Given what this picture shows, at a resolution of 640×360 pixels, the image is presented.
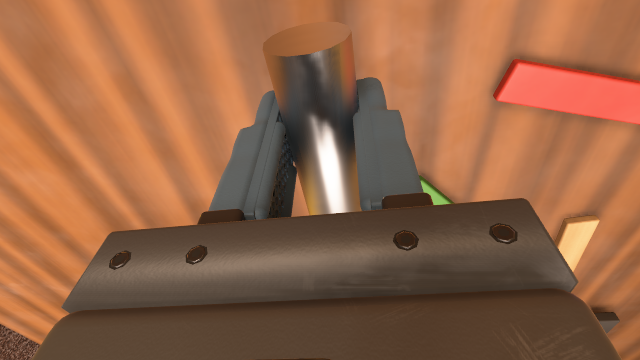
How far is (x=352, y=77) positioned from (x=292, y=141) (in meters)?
0.035

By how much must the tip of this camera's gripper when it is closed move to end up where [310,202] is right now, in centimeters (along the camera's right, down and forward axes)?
(-0.7, 4.3, 0.3)

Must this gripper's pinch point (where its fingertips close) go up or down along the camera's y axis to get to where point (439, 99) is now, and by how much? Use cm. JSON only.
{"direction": "up", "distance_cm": 2.2}

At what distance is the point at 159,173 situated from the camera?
0.267 meters

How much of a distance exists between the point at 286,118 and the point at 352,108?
0.084ft

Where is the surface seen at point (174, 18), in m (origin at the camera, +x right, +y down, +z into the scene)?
(-0.084, -0.094, 0.184)

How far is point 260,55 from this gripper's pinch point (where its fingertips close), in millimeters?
76

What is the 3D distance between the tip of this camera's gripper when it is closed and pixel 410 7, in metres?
0.084

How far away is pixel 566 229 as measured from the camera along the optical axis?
288 mm

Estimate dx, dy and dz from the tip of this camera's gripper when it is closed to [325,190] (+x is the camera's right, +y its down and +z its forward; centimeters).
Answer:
(0.0, 3.7, -0.9)

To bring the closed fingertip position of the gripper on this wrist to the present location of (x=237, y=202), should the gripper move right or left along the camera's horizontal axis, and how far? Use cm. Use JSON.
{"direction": "left", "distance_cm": 2.6}

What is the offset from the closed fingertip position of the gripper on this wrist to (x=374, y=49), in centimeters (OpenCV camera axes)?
(3.1, -4.7, 4.2)

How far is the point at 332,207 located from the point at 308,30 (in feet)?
0.248

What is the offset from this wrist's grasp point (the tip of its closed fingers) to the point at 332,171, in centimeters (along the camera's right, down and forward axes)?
(0.3, 2.9, -1.7)

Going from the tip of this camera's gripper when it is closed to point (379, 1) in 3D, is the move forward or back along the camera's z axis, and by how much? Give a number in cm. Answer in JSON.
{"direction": "forward", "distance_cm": 2.5}

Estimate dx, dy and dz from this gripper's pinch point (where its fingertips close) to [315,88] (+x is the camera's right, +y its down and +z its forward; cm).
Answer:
(-0.4, 0.1, -4.2)

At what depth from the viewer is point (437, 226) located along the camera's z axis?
6.3cm

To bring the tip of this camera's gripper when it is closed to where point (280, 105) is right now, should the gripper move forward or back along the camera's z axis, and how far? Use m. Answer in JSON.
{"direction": "back", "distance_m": 0.028}

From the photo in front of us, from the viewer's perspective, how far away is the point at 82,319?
0.059 meters

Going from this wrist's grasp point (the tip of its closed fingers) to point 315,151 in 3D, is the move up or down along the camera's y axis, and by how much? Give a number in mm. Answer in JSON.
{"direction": "down", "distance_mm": 21}
